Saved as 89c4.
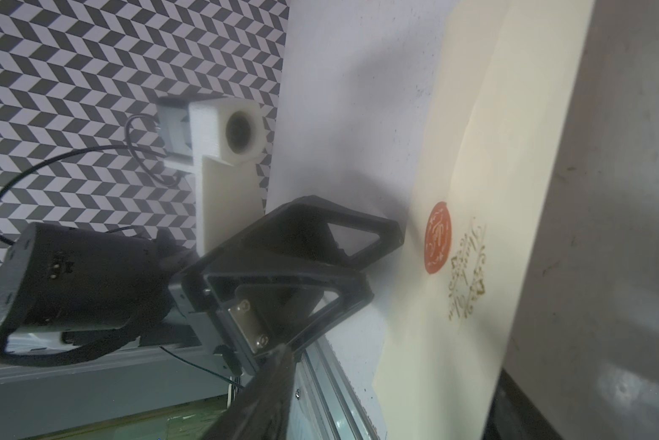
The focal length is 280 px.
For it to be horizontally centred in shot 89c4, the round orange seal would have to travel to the left.
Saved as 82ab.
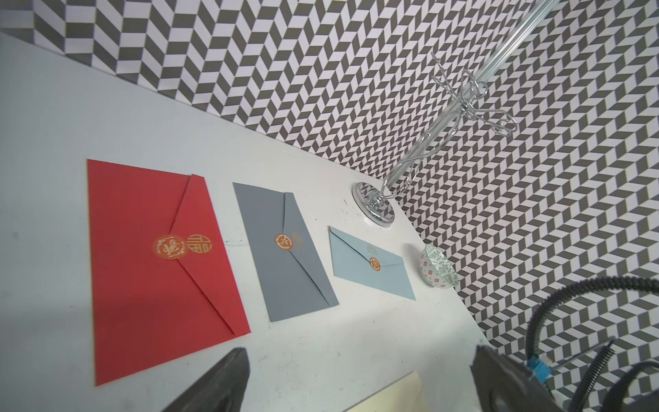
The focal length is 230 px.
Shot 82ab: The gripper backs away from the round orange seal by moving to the right.
